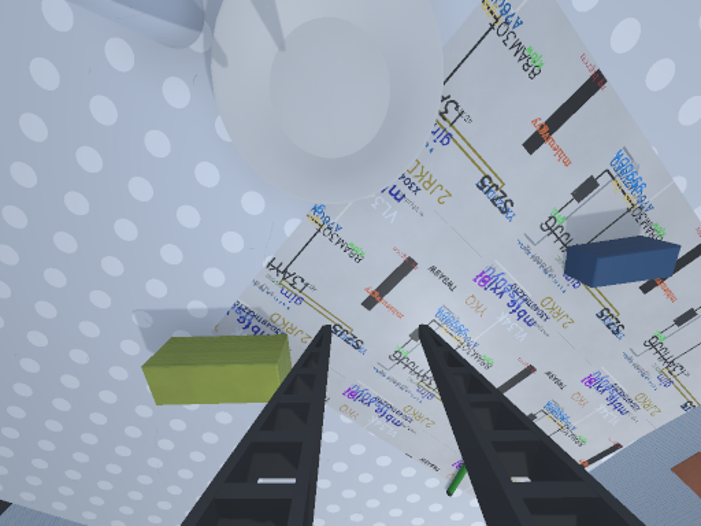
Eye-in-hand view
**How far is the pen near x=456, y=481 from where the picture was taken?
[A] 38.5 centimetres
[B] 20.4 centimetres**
[A] 38.5 centimetres

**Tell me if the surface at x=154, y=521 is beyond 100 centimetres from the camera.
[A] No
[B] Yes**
[A] No

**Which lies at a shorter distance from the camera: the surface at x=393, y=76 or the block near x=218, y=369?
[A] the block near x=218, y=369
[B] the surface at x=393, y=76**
[B] the surface at x=393, y=76

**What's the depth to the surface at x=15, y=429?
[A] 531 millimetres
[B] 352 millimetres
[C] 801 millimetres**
[B] 352 millimetres

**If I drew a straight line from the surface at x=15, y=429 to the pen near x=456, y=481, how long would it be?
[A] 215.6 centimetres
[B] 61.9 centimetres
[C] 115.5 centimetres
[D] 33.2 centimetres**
[B] 61.9 centimetres

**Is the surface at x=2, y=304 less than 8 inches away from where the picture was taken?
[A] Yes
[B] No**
[B] No

